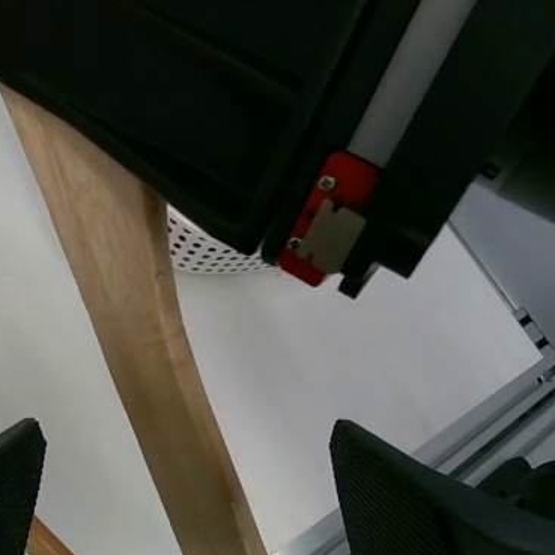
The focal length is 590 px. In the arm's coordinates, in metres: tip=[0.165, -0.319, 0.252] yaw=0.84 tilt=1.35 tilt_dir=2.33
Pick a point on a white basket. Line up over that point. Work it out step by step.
White basket: at (209, 254)
Where the gripper would land: (188, 439)
Error right in the picture ≈ 0.084 m
Error up in the picture ≈ 0.216 m
Picture right, in the arm's axes = (cos(yaw), sin(yaw)) = (cos(0.84), sin(0.84)) = (0.667, 0.745)
Picture up, in the arm's axes = (-sin(yaw), cos(yaw)) = (-0.745, 0.667)
Move = error right · picture right + error up · picture up = 0.084 · (0.667, 0.745) + 0.216 · (-0.745, 0.667) = (-0.105, 0.207) m
Goal = tip + move = (0.165, -0.319) + (-0.105, 0.207) = (0.060, -0.112) m
Length of the move = √((-0.105)² + 0.207²) = 0.232 m
Lined up before the move (within 0.02 m)? 0.232 ≥ 0.02, so no
